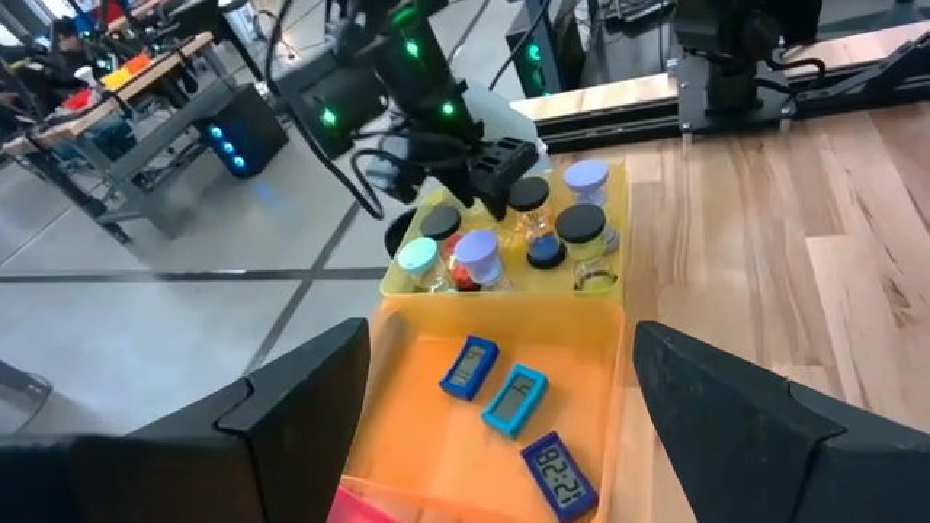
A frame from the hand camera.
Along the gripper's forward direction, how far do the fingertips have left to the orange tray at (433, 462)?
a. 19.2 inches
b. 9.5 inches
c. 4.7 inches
b
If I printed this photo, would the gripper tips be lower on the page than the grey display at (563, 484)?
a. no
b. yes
a
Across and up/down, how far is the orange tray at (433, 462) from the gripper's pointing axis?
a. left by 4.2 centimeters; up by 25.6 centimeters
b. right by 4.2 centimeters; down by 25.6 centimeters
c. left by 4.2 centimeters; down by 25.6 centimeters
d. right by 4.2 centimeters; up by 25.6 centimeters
c
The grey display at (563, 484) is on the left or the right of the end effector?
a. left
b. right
b
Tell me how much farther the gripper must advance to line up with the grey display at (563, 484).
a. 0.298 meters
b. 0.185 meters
b
